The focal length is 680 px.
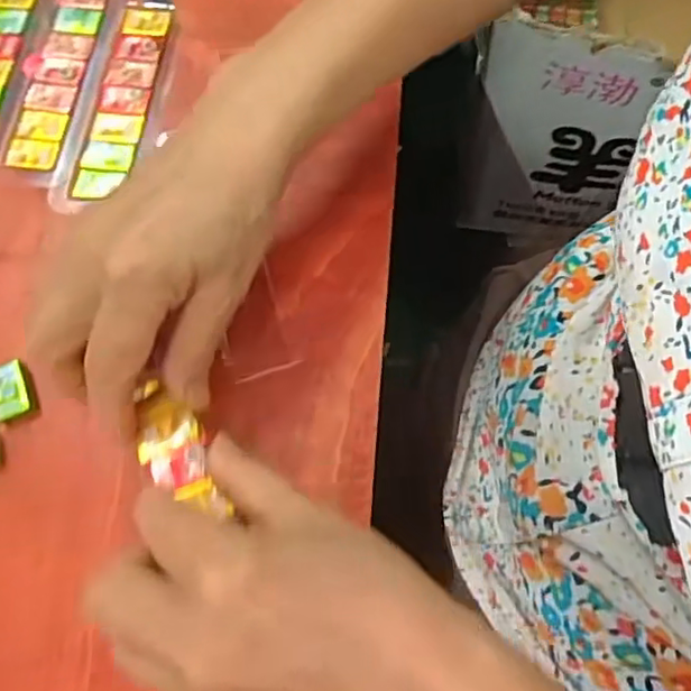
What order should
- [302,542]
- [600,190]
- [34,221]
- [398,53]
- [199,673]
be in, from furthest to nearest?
1. [600,190]
2. [34,221]
3. [398,53]
4. [302,542]
5. [199,673]

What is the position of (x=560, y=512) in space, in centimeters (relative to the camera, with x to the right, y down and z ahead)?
(9.8, 7.5, 30.8)

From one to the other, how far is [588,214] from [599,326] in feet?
1.133

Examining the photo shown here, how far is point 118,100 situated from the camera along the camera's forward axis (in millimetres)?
358

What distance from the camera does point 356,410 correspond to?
0.317 metres

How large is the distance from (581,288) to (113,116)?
0.868 feet

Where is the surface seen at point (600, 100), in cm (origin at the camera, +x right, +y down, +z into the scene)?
(18.4, -17.7, 47.2)

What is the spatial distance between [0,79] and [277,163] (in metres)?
0.202

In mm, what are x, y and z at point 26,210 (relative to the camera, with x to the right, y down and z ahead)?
(-161, -69, 347)

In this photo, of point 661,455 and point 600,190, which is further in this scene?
point 600,190

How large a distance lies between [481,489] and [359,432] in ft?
0.393

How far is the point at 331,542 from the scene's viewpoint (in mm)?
226

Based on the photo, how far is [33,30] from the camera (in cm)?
37.3

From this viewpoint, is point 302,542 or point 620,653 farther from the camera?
point 620,653

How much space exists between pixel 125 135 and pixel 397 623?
0.274m

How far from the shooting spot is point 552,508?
30.9 cm

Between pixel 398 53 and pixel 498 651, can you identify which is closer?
pixel 498 651

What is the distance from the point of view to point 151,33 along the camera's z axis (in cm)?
37.0

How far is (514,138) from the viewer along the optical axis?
1.780 ft

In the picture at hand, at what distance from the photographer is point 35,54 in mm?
367

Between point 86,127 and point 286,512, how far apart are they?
0.237m

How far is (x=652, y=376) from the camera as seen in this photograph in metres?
0.237

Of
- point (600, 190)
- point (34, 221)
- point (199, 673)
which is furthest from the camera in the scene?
point (600, 190)
